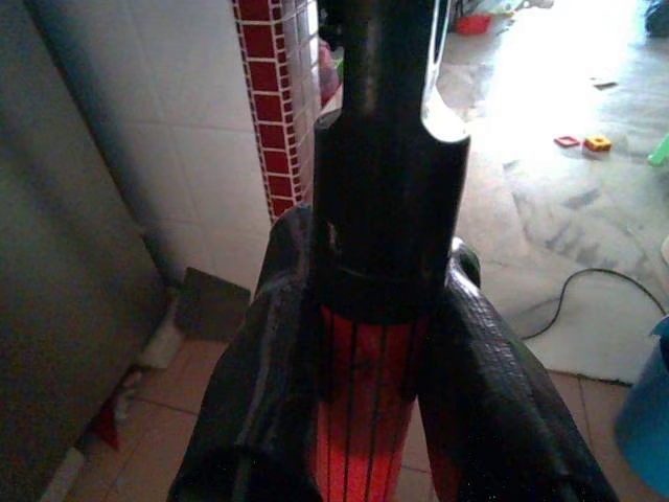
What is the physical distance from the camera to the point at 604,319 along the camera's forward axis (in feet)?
3.21

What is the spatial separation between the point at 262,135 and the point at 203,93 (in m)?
0.12

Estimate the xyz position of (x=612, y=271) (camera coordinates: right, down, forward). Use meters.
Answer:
(0.702, 0.057, 1.088)

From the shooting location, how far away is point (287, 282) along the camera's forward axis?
7.4 cm

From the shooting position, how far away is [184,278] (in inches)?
40.15

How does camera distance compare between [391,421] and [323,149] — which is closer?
[323,149]

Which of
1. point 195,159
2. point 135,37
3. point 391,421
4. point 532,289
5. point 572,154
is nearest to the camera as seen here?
point 391,421

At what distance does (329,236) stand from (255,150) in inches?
28.08

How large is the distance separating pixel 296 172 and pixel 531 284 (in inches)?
26.89

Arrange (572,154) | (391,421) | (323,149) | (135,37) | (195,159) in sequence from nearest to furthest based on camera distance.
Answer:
(323,149) → (391,421) → (135,37) → (195,159) → (572,154)

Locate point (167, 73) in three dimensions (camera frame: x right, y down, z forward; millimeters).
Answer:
(-283, -291, 702)

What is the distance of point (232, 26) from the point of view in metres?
0.61

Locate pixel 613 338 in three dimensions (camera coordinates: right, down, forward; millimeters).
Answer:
(610, 198, 942)

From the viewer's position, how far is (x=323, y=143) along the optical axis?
2.39 inches

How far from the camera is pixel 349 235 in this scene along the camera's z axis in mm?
62

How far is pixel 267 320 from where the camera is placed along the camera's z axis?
66mm

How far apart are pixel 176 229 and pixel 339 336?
3.106 ft

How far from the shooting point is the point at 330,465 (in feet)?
0.31

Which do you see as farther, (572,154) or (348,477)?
(572,154)

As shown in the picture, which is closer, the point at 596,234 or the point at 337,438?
the point at 337,438

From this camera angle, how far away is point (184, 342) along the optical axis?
3.218 ft

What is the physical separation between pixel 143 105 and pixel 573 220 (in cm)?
116.0

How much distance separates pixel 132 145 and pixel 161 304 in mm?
345
